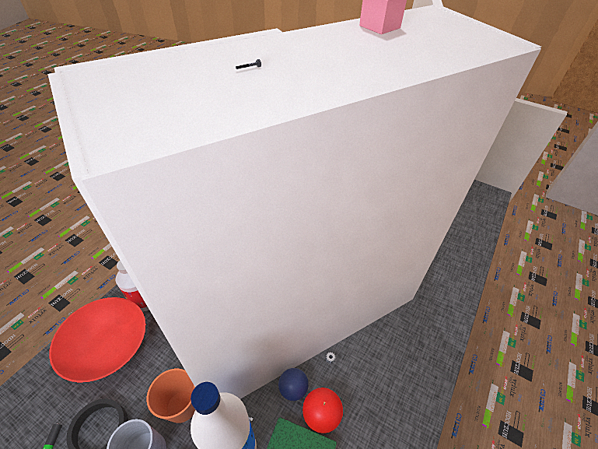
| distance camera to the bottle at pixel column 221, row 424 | 43 cm |
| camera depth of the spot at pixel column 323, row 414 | 60 cm |
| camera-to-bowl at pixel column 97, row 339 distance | 74 cm |
